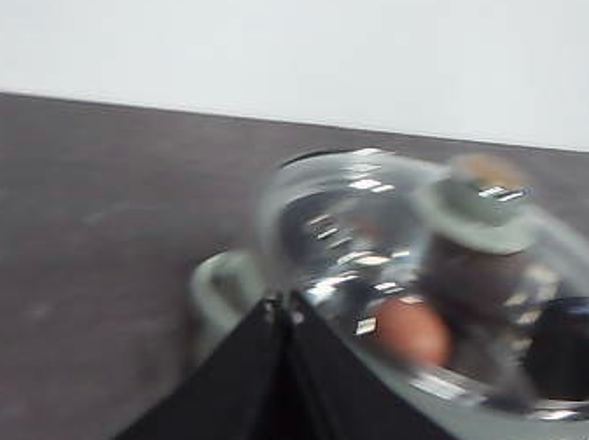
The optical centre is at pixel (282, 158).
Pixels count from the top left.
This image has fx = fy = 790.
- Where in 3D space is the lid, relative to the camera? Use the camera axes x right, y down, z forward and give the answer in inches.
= [3.5, 2.4, 18.2]
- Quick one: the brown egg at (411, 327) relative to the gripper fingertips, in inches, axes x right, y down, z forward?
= [3.1, 3.0, 13.9]
